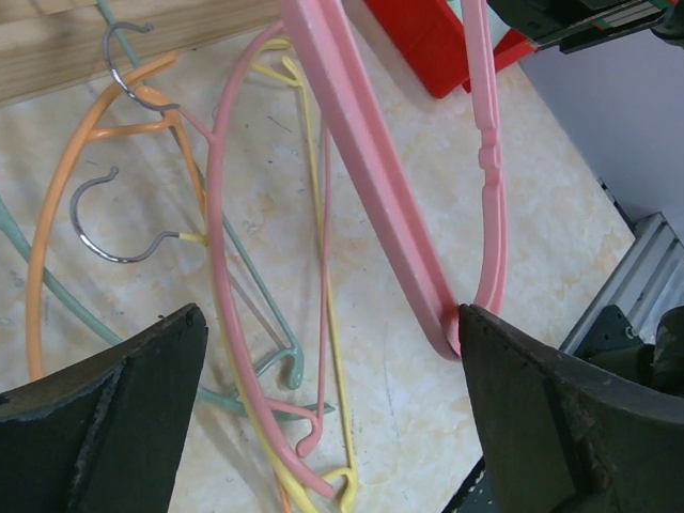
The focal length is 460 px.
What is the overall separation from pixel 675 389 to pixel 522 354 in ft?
1.191

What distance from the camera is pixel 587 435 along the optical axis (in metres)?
0.076

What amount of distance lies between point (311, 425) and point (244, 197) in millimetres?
179

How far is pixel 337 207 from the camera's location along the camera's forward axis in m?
0.399

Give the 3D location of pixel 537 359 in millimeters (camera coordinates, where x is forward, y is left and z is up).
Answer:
(98, -41, -22)

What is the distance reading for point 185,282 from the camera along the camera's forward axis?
12.50 inches

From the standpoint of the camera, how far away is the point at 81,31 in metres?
0.285

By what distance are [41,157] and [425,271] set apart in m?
0.286

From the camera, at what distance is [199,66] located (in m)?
0.373

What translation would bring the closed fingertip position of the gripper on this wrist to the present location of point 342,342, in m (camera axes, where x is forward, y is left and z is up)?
(0.213, -0.004, -0.048)

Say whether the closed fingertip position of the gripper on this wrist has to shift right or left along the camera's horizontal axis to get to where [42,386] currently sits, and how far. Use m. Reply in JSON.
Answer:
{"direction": "left", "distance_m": 0.052}

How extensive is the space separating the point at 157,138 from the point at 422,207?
24.3cm

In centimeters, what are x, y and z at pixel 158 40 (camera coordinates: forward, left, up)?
(33.8, 13.7, 16.1)

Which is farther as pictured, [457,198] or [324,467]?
[457,198]

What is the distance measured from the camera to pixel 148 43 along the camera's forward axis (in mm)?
334

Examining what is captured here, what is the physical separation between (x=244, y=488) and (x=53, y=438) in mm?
262

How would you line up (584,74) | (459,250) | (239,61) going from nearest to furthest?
1. (239,61)
2. (459,250)
3. (584,74)

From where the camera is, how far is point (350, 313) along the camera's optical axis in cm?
37.4

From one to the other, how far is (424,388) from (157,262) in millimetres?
234

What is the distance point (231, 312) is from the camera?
0.273 m

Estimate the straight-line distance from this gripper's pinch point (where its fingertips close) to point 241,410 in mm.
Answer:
187

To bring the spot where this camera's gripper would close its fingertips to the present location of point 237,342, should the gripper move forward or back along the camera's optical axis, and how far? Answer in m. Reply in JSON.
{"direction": "forward", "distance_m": 0.122}

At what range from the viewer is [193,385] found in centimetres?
13.4

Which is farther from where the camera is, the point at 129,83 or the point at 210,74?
the point at 210,74

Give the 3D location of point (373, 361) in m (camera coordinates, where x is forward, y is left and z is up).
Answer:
(0.371, -0.025, -0.084)

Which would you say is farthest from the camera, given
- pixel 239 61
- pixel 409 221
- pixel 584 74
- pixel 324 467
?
pixel 584 74

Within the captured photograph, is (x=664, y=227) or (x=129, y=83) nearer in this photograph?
(x=129, y=83)
